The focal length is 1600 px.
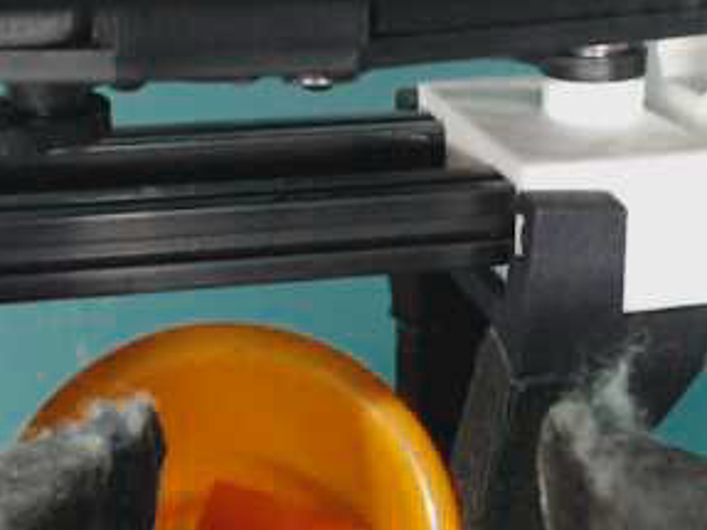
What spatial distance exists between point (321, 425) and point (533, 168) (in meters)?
0.041

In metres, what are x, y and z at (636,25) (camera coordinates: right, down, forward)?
(0.027, -0.023, 0.155)

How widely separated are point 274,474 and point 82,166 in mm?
45

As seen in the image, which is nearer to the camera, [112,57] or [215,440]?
[112,57]

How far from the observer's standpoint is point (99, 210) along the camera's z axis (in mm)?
163

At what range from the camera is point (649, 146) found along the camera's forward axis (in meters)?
0.171

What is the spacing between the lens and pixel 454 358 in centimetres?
19.6

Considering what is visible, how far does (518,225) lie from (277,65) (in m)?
0.038

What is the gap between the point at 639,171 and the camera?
0.550 ft

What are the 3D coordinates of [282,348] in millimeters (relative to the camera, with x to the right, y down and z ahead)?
(-8, 10, 185)

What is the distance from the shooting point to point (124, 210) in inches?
6.44

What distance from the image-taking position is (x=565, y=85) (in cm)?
17.9

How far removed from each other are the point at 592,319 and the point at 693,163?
1.9 centimetres

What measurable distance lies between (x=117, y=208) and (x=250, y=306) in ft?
0.544

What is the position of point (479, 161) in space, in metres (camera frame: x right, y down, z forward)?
(0.014, -0.011, 0.179)

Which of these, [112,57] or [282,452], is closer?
[112,57]

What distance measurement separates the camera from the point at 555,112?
0.597 ft

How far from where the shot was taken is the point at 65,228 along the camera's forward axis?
0.528ft

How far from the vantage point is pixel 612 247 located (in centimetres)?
16.8
